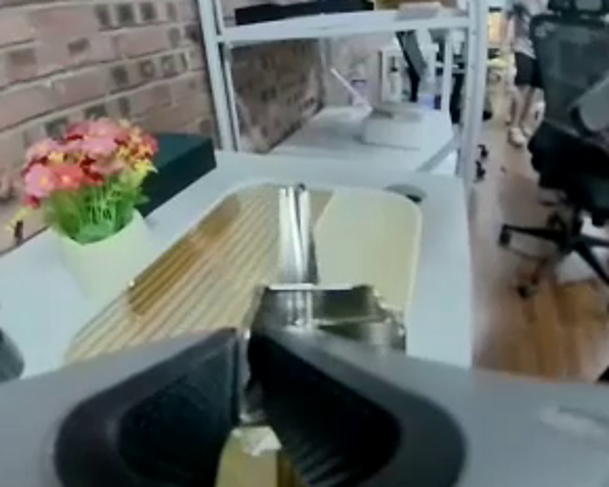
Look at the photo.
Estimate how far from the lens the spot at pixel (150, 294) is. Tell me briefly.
Somewhere near 16.0 centimeters.
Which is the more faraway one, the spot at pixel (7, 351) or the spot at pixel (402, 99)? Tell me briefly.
It's the spot at pixel (402, 99).
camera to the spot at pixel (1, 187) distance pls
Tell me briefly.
It's 33.1 centimeters away.
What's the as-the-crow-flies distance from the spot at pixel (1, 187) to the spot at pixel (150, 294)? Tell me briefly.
approx 41.0 centimeters
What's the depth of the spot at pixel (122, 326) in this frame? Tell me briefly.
I'd say 14.5 centimeters.
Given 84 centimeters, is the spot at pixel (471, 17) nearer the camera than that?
Yes.
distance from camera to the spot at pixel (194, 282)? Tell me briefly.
18.3 centimeters, roughly.
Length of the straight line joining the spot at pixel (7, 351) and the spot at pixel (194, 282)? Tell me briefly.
Approximately 21.6 centimeters.
